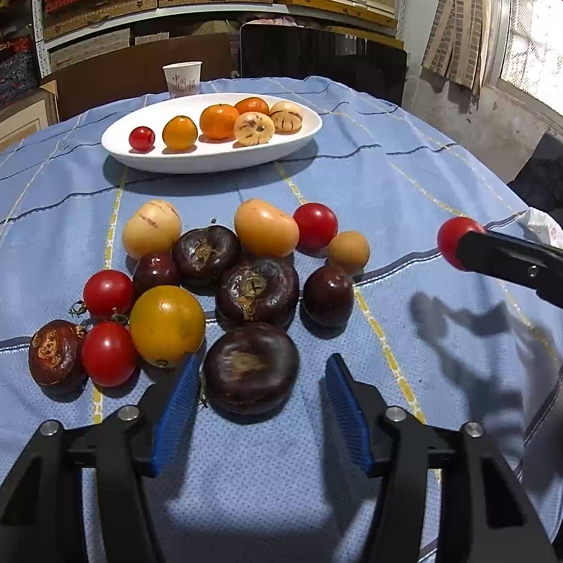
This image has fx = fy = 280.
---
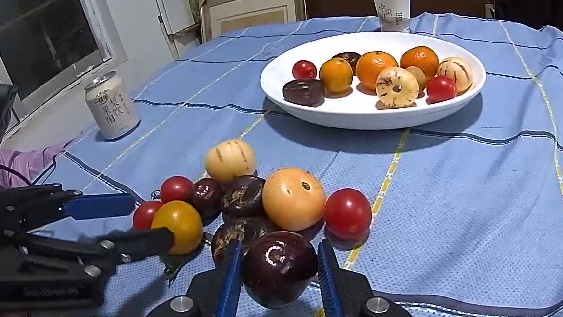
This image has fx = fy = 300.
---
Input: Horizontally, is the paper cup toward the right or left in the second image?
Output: Right.
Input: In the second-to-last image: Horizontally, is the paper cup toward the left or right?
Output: Left.
